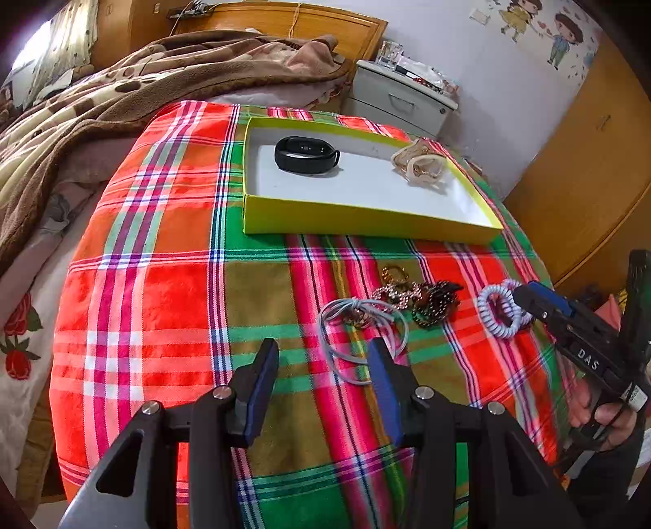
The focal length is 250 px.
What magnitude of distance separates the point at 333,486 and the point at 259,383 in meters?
0.074

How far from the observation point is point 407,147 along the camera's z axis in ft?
0.846

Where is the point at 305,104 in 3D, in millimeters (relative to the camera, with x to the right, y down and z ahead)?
(-47, -512, 601)

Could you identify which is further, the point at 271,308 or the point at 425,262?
the point at 425,262

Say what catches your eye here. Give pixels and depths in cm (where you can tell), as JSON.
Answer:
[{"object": "black fitness band", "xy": [305, 155]}, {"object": "yellow-edged tray", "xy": [365, 222], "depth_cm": 18.2}, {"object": "spiral hair ties", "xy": [498, 309]}, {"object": "plaid cloth", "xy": [171, 301], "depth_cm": 12.7}]

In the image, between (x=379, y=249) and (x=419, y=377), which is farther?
(x=379, y=249)

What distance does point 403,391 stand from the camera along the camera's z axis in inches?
3.12

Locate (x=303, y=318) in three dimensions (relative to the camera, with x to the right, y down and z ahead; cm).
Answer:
(-1.1, 2.3, 14.8)

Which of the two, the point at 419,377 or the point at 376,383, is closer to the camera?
the point at 376,383

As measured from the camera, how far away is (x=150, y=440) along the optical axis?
0.163 ft

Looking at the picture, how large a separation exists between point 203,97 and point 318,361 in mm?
504

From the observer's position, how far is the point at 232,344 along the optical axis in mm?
127

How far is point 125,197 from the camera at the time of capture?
0.157 m

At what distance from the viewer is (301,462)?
10.1 cm

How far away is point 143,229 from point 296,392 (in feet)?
0.502

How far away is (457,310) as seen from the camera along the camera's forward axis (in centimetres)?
18.5

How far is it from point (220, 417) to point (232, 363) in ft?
0.192

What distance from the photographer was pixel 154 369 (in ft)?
0.343
